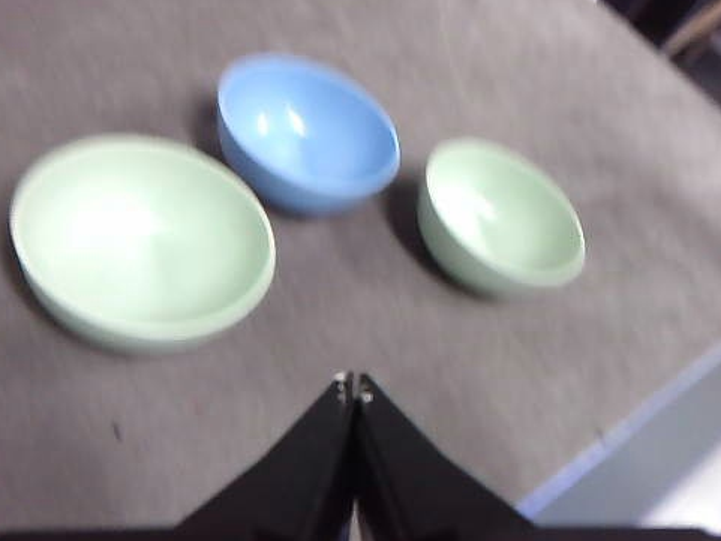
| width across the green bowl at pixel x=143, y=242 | 14 centimetres |
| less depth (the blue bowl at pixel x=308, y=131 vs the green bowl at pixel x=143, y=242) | The green bowl |
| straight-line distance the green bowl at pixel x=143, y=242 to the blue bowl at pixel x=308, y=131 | 18 centimetres |
